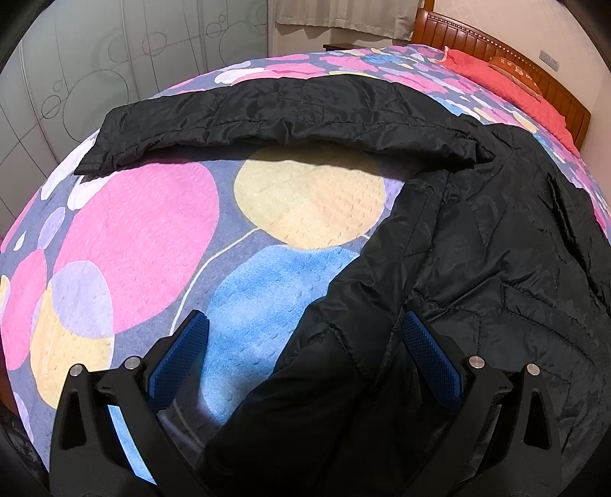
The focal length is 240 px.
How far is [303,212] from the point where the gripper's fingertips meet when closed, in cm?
5.6

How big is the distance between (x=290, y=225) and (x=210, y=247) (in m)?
0.05

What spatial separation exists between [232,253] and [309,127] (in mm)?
104

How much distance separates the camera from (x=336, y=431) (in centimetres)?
6.9

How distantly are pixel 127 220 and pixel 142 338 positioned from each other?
0.09m

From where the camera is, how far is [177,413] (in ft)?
0.24

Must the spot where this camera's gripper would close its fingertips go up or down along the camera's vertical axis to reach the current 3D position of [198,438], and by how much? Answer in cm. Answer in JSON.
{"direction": "down", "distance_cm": 4.5}

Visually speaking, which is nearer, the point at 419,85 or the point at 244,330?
the point at 244,330

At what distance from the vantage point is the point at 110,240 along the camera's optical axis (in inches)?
4.67

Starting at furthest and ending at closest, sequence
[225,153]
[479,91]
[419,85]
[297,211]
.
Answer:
[479,91] → [419,85] → [225,153] → [297,211]

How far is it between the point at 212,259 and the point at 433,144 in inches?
6.36

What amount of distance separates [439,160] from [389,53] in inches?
37.27

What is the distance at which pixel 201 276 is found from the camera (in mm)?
110

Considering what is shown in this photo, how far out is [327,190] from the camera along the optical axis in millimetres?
149

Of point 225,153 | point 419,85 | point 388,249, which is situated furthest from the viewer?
point 419,85

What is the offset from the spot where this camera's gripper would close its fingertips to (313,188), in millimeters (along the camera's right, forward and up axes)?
(5, 19, 74)

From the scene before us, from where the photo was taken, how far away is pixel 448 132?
14.1 centimetres

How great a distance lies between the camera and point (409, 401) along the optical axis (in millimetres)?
77

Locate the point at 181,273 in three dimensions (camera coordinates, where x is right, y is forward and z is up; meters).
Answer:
(-0.065, 0.111, -0.013)

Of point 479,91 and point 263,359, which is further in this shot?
point 479,91

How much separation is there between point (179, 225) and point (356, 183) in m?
0.12

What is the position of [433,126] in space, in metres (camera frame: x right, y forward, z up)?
(0.098, 0.145, 0.094)

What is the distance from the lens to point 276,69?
0.33 metres

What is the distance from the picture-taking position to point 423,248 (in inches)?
4.29

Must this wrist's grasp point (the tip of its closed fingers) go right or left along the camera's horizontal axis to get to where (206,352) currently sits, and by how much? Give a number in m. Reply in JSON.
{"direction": "left", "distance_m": 0.043}

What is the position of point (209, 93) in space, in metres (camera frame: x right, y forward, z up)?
(-0.105, 0.200, 0.168)

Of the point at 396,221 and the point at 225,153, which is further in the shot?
the point at 225,153
